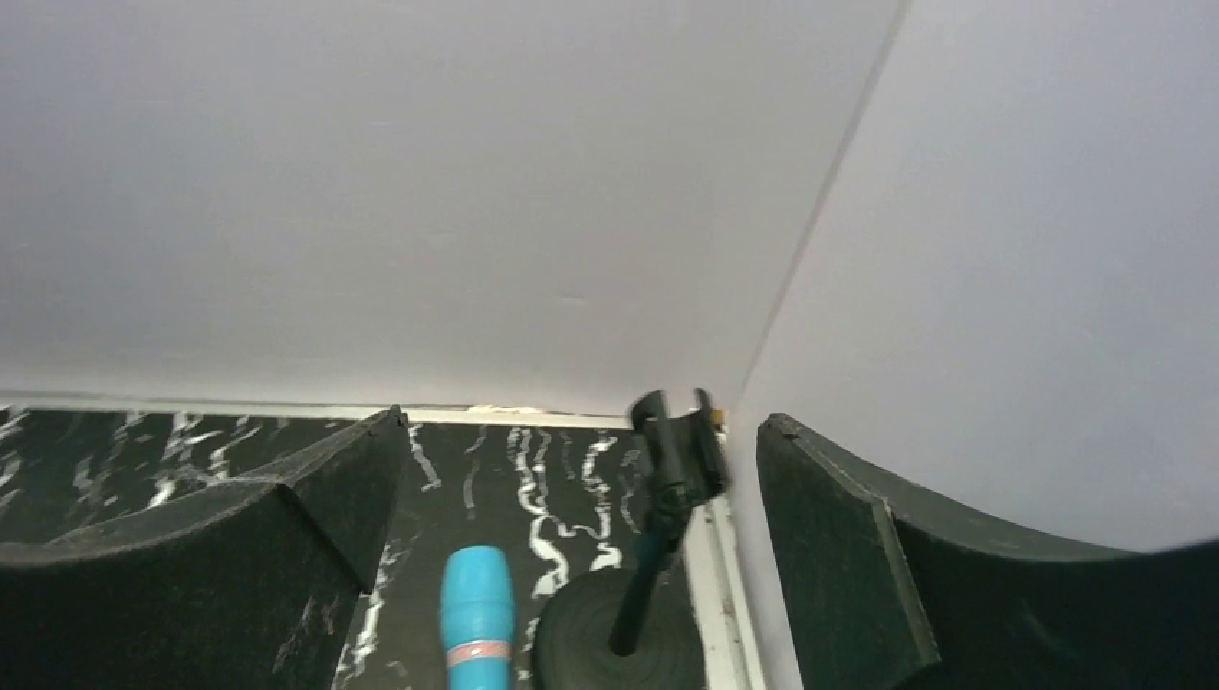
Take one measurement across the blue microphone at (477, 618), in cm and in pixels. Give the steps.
Actual span ~ 4.4 cm
Edges: (440, 618), (513, 618)
Span in pixels = 513 - 440 = 73 px
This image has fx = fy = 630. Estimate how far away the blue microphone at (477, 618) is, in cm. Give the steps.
Distance from the camera = focal length * actual span / span in pixels = 630 * 4.4 / 73 = 38.0 cm
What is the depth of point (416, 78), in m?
0.362
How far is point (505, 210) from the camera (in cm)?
42.5
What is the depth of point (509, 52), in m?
0.356
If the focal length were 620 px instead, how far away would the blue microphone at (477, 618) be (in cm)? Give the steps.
Distance from the camera = focal length * actual span / span in pixels = 620 * 4.4 / 73 = 37.4 cm
